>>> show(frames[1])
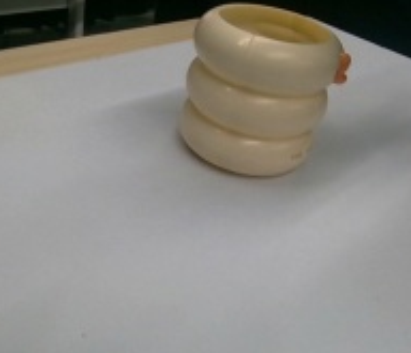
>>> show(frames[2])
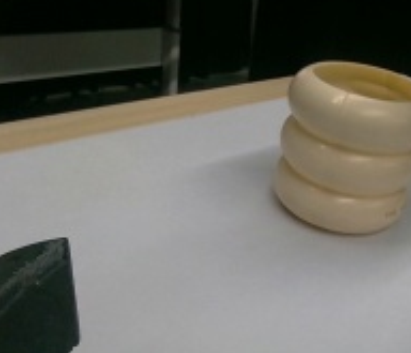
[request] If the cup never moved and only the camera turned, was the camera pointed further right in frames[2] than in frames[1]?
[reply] no
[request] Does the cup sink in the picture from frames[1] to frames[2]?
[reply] yes
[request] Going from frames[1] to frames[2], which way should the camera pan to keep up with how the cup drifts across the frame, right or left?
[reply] right
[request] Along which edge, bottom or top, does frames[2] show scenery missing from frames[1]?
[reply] top
